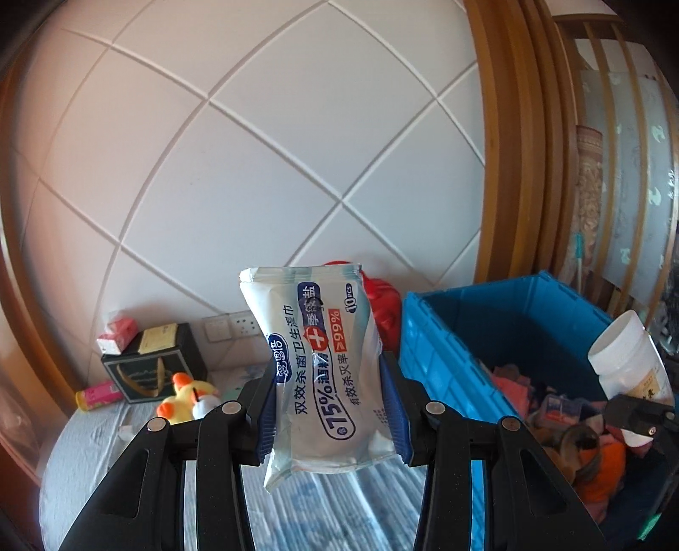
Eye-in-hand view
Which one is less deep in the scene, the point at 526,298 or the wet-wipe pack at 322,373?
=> the wet-wipe pack at 322,373
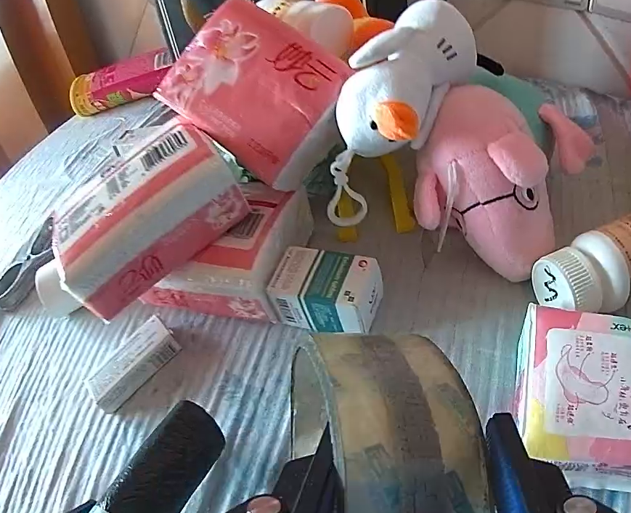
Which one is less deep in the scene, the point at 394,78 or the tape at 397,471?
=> the tape at 397,471
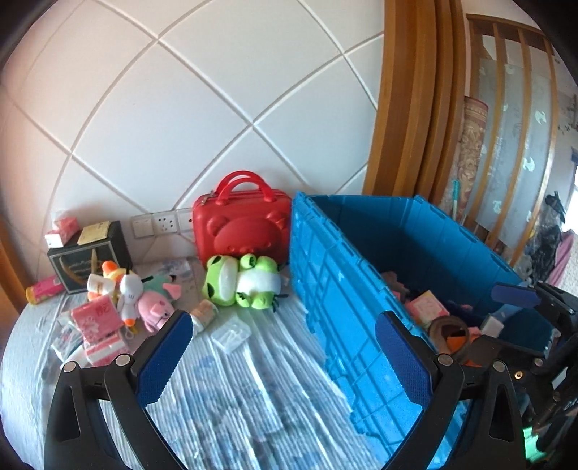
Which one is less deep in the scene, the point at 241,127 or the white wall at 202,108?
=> the white wall at 202,108
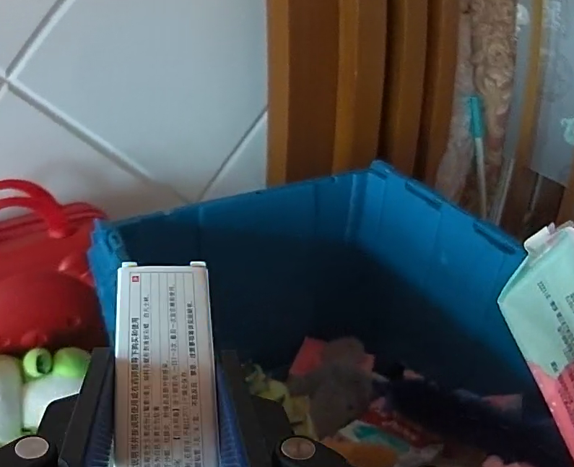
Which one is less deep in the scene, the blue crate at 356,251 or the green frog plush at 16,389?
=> the green frog plush
